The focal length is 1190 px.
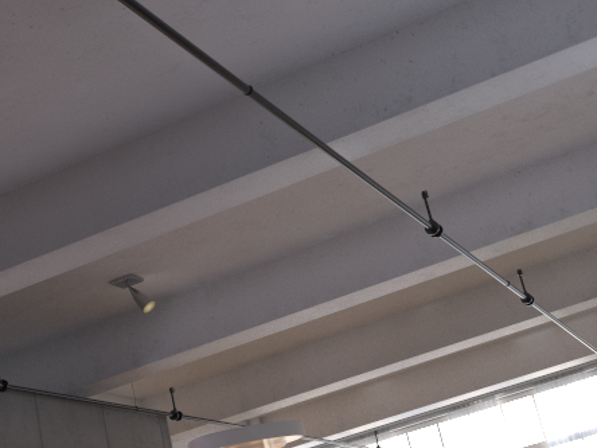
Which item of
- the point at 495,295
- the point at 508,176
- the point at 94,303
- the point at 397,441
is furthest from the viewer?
the point at 397,441

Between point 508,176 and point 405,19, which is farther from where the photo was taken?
point 508,176

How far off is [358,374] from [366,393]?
3.02 metres

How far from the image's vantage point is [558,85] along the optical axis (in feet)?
26.0

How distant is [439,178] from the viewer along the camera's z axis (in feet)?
29.7

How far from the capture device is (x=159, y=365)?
405 inches

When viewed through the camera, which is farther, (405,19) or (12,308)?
(12,308)

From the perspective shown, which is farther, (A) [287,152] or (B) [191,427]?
(B) [191,427]

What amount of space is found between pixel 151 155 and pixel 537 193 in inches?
134

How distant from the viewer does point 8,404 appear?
30.6 ft

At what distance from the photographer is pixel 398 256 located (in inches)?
374

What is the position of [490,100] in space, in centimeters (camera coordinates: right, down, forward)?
(107, -69, 664)

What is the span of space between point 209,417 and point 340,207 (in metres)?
4.68

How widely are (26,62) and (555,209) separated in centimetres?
453

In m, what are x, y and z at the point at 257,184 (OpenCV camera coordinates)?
(-0.24, -0.23, 7.02)

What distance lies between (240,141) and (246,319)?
3254 mm

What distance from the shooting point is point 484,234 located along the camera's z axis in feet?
30.3

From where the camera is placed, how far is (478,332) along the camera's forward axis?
12.1 m

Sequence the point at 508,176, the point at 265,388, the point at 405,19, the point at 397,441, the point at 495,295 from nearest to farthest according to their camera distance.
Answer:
the point at 405,19 < the point at 508,176 < the point at 495,295 < the point at 265,388 < the point at 397,441

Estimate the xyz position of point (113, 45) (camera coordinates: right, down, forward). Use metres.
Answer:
(-0.96, -0.93, 6.14)

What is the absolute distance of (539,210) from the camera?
9.12 m

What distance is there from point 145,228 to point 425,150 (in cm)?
226

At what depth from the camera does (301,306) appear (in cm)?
974
